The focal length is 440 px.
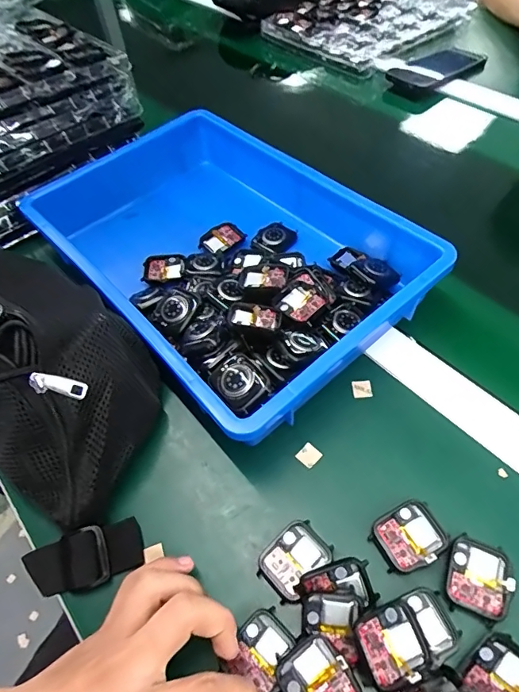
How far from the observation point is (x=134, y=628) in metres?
0.245

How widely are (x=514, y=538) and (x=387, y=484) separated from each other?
0.286 feet

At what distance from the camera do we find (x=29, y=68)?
49.0cm

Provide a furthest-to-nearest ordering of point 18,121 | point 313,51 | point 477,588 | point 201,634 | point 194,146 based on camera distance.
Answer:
point 313,51
point 194,146
point 18,121
point 477,588
point 201,634

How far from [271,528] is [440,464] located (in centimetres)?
13.6

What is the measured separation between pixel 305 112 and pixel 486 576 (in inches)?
45.20

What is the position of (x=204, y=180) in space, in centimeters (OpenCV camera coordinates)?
(-7.2, -21.6, 58.1)

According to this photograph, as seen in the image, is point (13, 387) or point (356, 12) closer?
point (13, 387)

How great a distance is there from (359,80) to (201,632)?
781 mm

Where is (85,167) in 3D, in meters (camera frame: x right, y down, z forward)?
(-0.191, -0.196, 0.486)

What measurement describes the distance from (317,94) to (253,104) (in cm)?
16.2

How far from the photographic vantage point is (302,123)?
118.0 cm

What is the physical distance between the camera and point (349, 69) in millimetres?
741

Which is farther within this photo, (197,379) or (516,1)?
(516,1)

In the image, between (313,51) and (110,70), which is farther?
(313,51)

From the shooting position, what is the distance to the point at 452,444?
346 mm

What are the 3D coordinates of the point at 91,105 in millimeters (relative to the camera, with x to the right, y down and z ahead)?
(-189, -270, 500)

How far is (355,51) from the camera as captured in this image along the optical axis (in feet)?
2.342

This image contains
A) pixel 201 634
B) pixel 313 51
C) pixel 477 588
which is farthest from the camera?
pixel 313 51

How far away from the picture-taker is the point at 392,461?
341 millimetres

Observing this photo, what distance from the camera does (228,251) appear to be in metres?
0.466

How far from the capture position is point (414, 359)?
399 millimetres

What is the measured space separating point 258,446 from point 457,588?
6.46 inches
